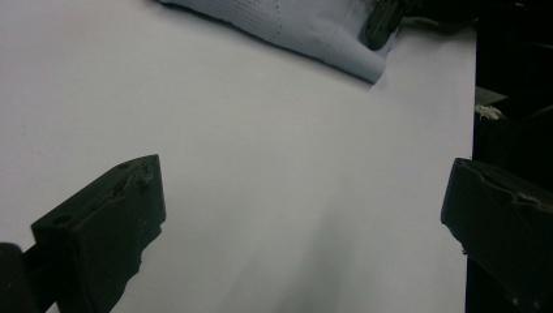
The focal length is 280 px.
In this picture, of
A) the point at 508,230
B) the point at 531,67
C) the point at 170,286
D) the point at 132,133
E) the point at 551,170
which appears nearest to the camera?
the point at 508,230

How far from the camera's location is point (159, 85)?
0.23 m

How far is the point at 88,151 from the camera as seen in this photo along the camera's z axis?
0.18m

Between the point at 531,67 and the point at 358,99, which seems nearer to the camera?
the point at 358,99

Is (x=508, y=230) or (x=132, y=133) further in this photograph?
(x=132, y=133)

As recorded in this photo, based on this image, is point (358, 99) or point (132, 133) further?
point (358, 99)

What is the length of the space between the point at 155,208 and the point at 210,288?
0.232 ft

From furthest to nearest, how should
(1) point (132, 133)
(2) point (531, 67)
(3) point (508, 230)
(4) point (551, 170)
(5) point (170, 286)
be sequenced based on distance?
(2) point (531, 67), (4) point (551, 170), (1) point (132, 133), (5) point (170, 286), (3) point (508, 230)

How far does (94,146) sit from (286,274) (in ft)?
0.47

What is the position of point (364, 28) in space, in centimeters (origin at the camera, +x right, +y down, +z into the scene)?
(8.4, -12.3, 26.8)

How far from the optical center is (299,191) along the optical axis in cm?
18.0

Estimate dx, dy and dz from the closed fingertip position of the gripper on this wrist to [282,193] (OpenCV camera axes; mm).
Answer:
(-6, 16, 63)

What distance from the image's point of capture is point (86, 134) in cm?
18.6

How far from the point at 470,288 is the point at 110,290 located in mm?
173

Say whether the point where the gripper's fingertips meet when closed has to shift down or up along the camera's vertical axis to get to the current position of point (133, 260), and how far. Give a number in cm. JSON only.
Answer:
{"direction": "down", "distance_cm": 2.0}

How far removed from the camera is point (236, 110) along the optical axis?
21.9 centimetres

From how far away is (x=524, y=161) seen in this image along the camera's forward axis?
26.4 cm

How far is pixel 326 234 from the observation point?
0.536 feet

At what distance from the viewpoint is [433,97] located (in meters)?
0.27

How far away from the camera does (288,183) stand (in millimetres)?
183

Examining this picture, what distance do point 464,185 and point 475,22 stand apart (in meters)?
0.43

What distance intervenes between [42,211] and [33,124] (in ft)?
0.24

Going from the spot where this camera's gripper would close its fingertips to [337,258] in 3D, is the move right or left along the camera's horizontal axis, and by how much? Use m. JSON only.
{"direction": "right", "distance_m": 0.023}

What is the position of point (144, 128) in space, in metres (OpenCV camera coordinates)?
(-0.092, -0.020, 0.196)

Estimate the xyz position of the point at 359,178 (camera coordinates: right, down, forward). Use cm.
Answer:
(5.6, 1.4, 19.3)

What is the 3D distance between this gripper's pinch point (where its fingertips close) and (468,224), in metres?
0.06
